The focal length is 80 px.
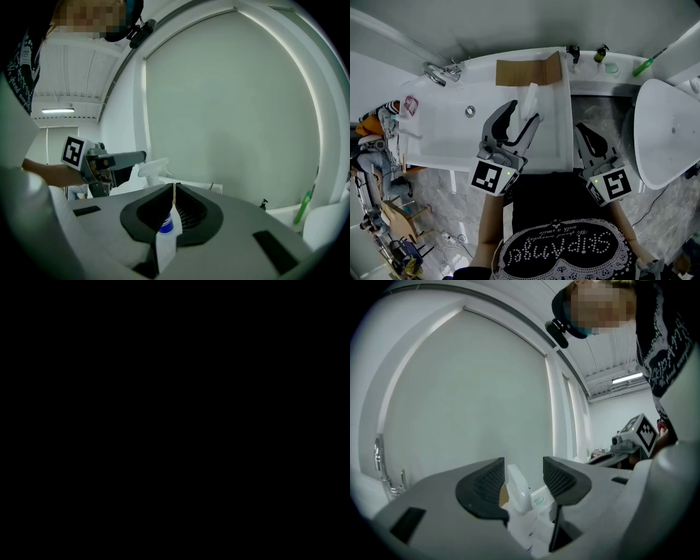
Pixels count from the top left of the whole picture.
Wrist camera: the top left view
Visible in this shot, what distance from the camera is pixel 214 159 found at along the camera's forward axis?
1.815 feet

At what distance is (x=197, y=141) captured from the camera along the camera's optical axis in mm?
626

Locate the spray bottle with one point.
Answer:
(153, 168)

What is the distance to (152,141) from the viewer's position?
3.084 feet

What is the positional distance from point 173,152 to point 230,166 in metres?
0.483

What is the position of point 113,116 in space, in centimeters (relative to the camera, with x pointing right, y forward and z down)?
(-120.8, 136.3, -47.7)

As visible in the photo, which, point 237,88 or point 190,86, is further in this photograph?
point 190,86

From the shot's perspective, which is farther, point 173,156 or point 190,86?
point 173,156

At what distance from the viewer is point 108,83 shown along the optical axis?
1425mm

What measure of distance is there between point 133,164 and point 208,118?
561 mm

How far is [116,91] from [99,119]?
240.8 cm

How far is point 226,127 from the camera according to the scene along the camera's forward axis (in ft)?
1.624

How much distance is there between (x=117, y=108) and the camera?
1216 mm

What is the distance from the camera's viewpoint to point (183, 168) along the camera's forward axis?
2.350ft

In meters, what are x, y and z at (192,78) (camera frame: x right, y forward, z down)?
(0.149, 0.601, -0.531)

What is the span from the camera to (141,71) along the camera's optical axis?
0.949 metres

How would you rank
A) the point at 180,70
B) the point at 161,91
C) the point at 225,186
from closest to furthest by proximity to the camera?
the point at 225,186 < the point at 180,70 < the point at 161,91

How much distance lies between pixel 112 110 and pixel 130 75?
883 millimetres
